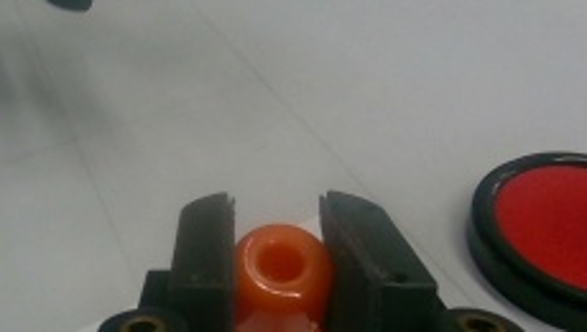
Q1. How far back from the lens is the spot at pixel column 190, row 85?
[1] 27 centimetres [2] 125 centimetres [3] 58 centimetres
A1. [1] 27 centimetres

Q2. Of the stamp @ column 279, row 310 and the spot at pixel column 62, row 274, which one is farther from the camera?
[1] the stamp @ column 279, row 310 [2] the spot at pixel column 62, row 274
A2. [2] the spot at pixel column 62, row 274

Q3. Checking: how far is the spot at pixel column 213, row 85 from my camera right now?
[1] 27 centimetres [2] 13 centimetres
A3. [1] 27 centimetres

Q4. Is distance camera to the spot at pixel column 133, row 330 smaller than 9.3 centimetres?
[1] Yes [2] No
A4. [1] Yes

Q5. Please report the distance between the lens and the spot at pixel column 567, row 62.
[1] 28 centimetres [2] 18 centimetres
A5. [1] 28 centimetres

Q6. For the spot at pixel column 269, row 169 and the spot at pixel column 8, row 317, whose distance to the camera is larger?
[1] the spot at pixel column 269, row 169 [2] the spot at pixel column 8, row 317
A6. [1] the spot at pixel column 269, row 169

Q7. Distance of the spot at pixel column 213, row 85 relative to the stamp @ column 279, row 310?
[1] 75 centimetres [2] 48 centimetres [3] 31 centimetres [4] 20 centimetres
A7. [4] 20 centimetres

